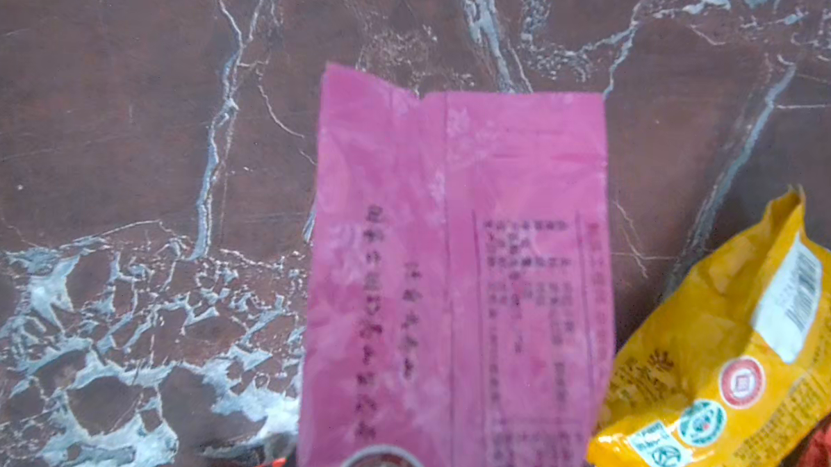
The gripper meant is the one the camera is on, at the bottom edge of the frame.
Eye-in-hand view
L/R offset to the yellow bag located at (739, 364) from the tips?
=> right by 9.4 centimetres
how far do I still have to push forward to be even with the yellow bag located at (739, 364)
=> 4.4 centimetres
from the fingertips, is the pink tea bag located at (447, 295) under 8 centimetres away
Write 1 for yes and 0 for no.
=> 1
